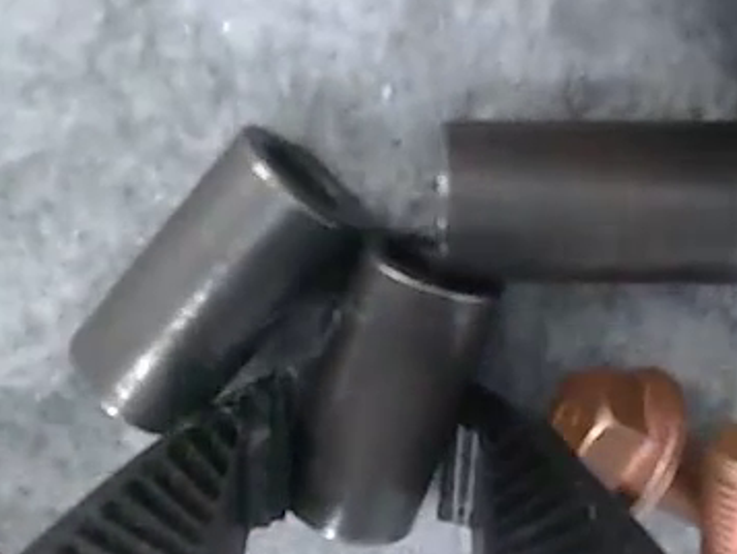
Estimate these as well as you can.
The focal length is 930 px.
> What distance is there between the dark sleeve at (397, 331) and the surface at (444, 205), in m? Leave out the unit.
0.016
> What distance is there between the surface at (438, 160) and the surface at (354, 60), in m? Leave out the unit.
0.015
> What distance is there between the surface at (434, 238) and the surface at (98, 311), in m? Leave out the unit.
0.041
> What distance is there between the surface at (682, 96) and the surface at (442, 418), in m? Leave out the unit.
0.047
